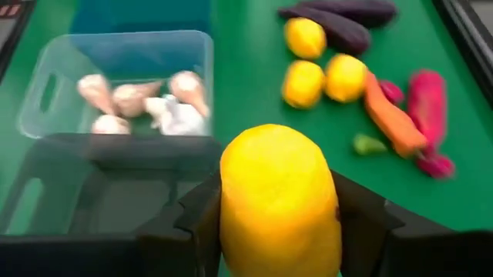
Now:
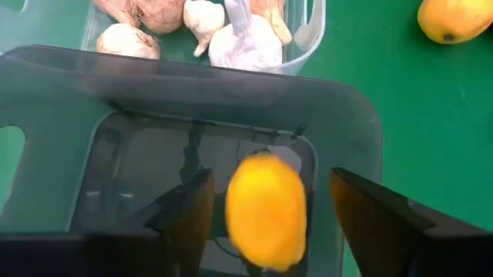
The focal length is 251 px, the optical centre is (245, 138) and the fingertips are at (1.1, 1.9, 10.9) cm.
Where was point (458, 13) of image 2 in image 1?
[294, 93]
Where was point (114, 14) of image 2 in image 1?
[104, 109]
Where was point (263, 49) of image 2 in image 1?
[189, 122]
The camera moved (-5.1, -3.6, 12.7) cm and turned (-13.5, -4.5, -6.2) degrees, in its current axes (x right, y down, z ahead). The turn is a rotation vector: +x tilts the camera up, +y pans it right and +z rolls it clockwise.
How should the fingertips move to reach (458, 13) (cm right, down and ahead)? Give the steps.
In image 1: (294, 93)
Lens distortion: small
Without the rotation = (294, 93) rotated by (13.5, 4.5, 6.2) degrees = (328, 34)
Shift in x = 328 − 458 = -130 px
Pixels from centre = 328 − 245 = 83 px
Depth = (focal length × move right − pixels from centre × move ahead) / shift = (251 × (-5.1) − 83 × 12.7) / (-130) = (-1280.1 − 1054.1) / (-130) = -2334.2 / (-130) = 18.0 cm
Right of the camera ≈ 15.5 cm
Down from the camera ≈ -9.1 cm
Offset = (right, down, depth) − fingertips = (15.5, -9.1, 18.0) − (1.1, 1.9, 10.9) = (14.4, -11.0, 7.1) cm
Between the fingers? no
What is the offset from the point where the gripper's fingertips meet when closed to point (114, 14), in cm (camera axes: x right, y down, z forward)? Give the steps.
In image 1: (104, 109)
Lens distortion: small, but the shift is too small to rely on once the turn is undone
Depth by eye ≈ 20.7 cm
Right of the camera ≈ -10.9 cm
Down from the camera ≈ -10.4 cm
Offset = (right, down, depth) − fingertips = (-10.9, -10.4, 20.7) − (1.1, 1.9, 10.9) = (-12.0, -12.3, 9.8) cm
Between the fingers? no
